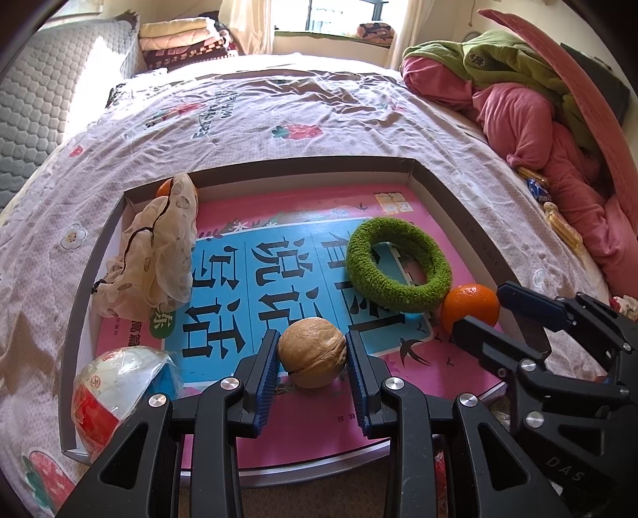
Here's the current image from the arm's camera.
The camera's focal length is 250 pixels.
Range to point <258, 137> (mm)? 293mm
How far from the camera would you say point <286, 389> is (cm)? 11.9cm
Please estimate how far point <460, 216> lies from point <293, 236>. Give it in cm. 14.7cm
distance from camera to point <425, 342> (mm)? 138mm
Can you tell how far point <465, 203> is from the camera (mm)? 247mm
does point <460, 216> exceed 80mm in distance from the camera yes
